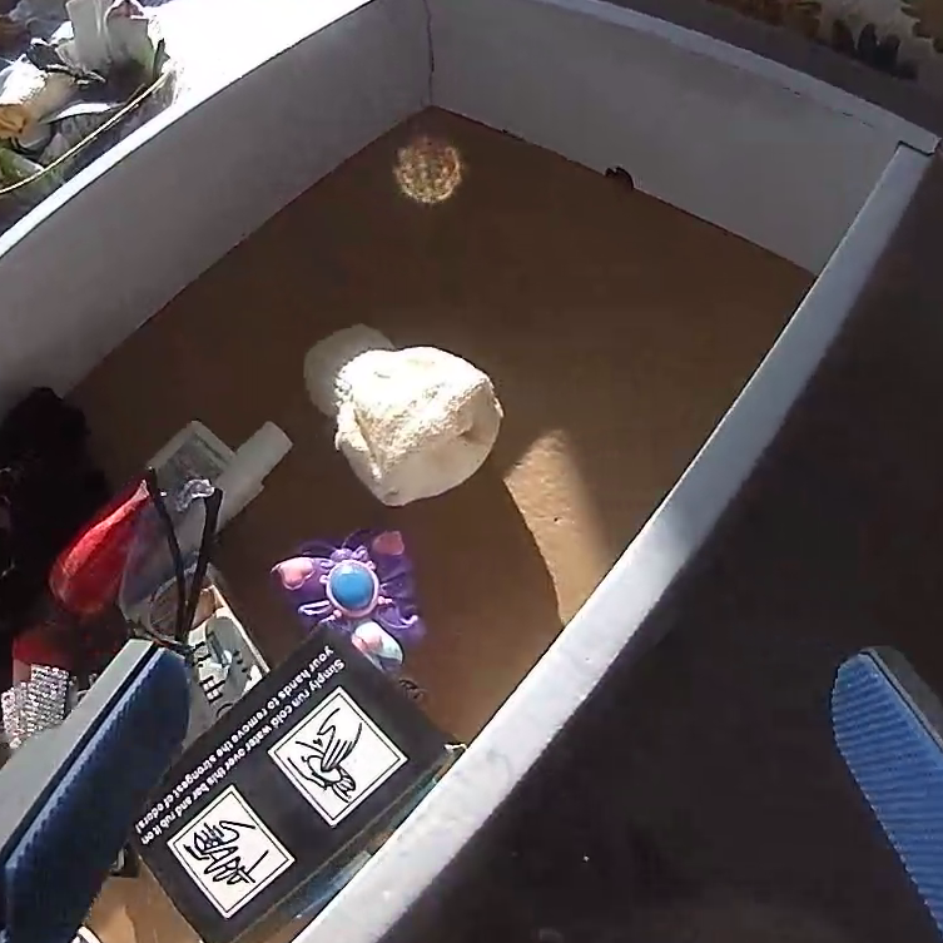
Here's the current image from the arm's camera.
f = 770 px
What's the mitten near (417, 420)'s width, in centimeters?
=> 6.4 centimeters
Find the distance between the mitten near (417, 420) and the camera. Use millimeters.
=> 294 millimeters
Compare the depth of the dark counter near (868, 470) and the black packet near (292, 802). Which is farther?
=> The dark counter
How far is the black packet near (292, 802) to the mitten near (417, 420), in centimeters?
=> 14.8 centimeters
